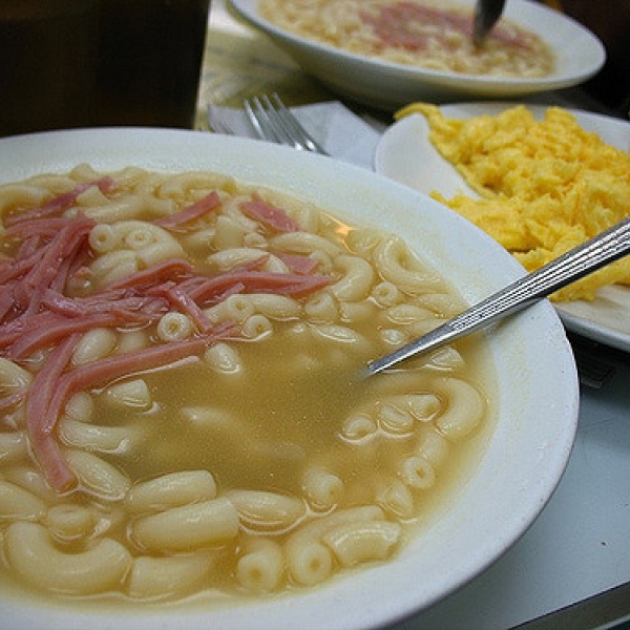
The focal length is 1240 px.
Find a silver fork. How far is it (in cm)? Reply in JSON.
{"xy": [279, 124], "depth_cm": 57.7}
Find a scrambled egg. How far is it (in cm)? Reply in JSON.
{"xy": [566, 197], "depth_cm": 51.2}
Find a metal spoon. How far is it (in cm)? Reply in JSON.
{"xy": [555, 273], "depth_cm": 42.3}
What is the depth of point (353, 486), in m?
0.38
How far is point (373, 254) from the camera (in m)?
0.47
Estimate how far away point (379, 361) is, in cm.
42.2
